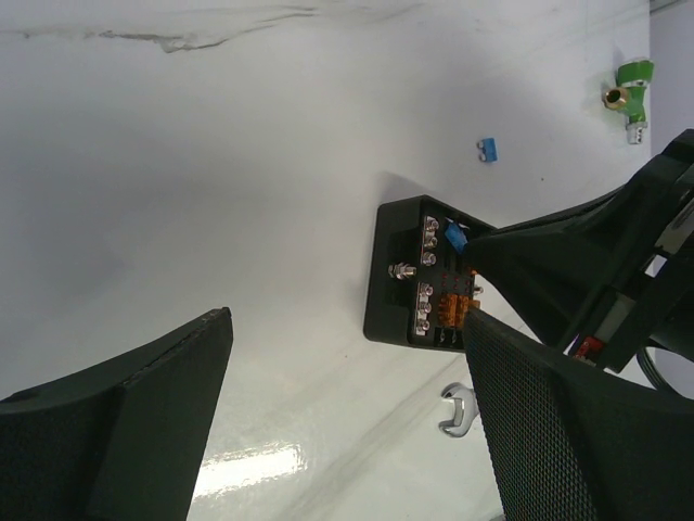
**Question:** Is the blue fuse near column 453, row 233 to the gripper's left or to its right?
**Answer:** I'm going with right.

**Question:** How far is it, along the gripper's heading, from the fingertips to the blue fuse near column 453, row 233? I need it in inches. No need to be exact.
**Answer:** Still 4 in.

